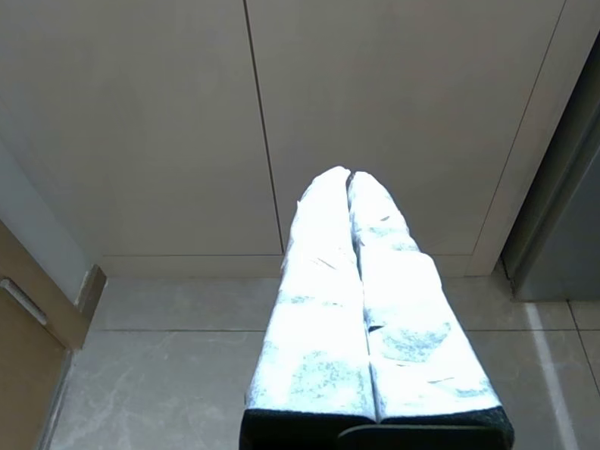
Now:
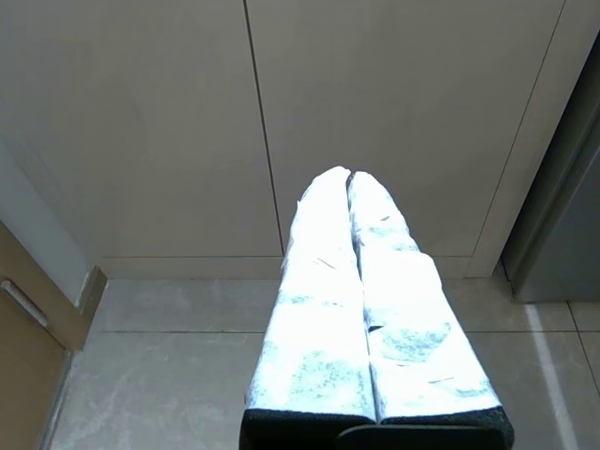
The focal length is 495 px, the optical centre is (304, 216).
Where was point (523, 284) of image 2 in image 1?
[523, 282]
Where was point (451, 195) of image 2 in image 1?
[452, 194]
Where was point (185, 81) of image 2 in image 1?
[185, 79]
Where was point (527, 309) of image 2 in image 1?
[527, 307]
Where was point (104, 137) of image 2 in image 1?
[103, 135]
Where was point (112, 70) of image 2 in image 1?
[111, 68]
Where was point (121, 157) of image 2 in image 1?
[120, 155]
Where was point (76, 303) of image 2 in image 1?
[75, 302]
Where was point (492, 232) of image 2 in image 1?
[492, 230]
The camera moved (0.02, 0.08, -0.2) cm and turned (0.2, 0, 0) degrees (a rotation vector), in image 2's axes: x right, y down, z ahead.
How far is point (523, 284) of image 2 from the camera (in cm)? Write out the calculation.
Same point in image 1: (523, 282)
Lens distortion: small
Corrected for the turn = (523, 282) rotated by (-0.2, 0, 0) degrees = (523, 284)
Shift in x = 523 − 523 = 0 px, too small to triangulate
Estimated depth ≈ 113.8 cm
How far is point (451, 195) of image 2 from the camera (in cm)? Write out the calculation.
Same point in image 1: (452, 194)
Lens distortion: small
Corrected for the turn = (452, 194) rotated by (-0.2, 0, 0) degrees = (452, 196)
Shift in x = 452 − 451 = 1 px, too small to triangulate
Estimated depth ≈ 103.7 cm
